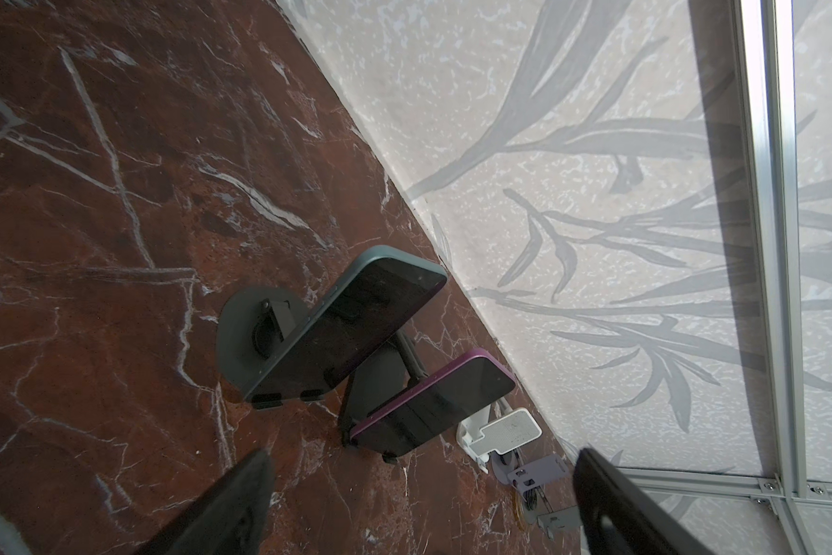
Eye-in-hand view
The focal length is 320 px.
### Determine which of the dark phone near x=391, y=281 and the purple phone near x=474, y=380 is farther from the gripper's fingertips and name it.
The purple phone

### In image coordinates, is the round-based stand near x=261, y=314 located right or left of the purple phone near x=474, y=380?
Left

### quick depth q: does the round-based stand near x=261, y=314 need to go farther from the cam or closer to the cam to get to the dark phone near x=391, y=281?
Closer

### Is moving left what the black stand near x=379, y=378 must do to come in line with the stationary gripper? Return a boolean.
False

### To be placed on the dark phone near x=391, y=281, does the black stand near x=379, y=378 have to go down or up in the frame?
Up

### Okay, so there's the black stand near x=379, y=378. Is the dark phone near x=391, y=281 closer to the camera than that, or farther?
Closer

